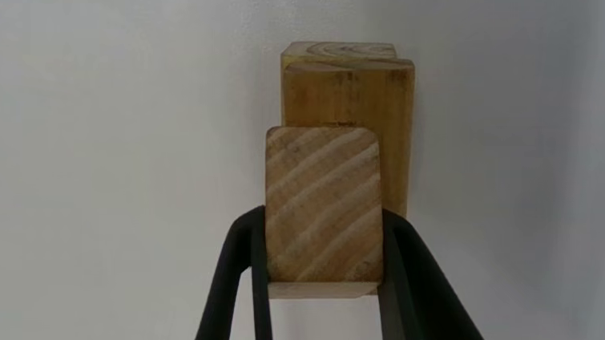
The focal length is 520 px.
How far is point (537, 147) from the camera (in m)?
0.158
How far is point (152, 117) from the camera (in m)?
0.171
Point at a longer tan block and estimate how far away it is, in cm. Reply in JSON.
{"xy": [347, 111], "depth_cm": 11.1}
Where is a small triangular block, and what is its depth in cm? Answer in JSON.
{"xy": [324, 204], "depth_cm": 10.7}
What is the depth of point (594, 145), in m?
0.155
